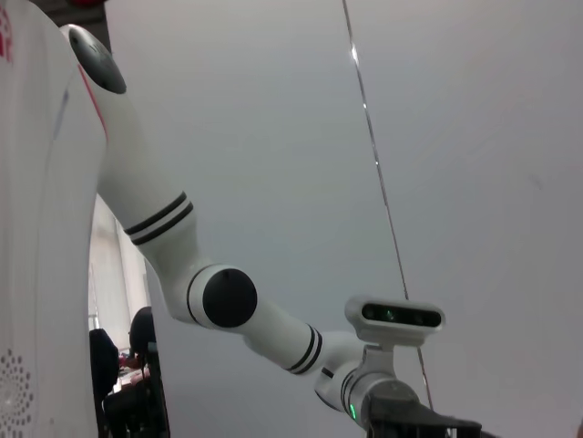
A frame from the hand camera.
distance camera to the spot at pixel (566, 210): 84.9 centimeters.
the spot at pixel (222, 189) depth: 87.5 centimeters.
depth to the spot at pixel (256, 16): 89.9 centimeters.
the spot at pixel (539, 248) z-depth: 84.8 centimeters.
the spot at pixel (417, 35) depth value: 88.4 centimeters.
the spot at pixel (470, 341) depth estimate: 84.1 centimeters.
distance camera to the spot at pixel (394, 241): 85.9 centimeters.
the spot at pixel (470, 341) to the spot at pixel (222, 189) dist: 44.8 centimeters.
